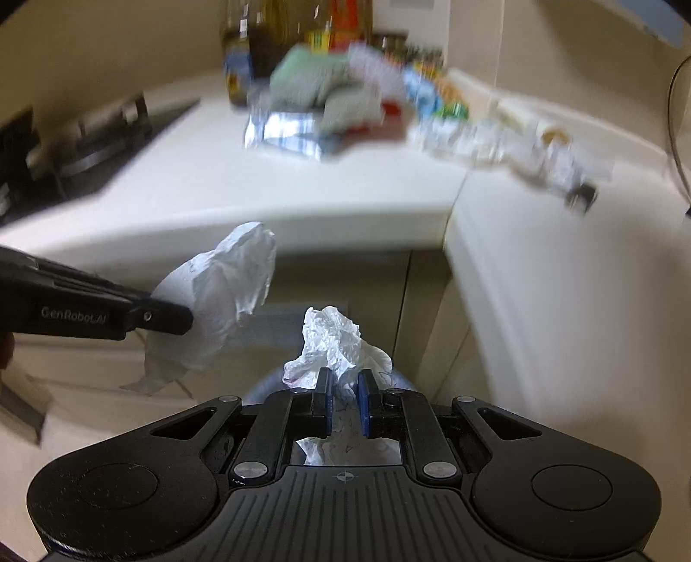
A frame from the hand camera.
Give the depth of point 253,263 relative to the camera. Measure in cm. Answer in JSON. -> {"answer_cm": 20.1}
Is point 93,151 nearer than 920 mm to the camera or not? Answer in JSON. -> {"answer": true}
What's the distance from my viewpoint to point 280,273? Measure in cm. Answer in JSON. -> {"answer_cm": 31.1}
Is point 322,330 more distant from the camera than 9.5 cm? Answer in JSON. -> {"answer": true}
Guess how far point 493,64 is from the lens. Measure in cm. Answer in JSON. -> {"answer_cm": 31.6}
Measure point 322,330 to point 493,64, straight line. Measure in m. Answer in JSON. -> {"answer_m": 0.427}
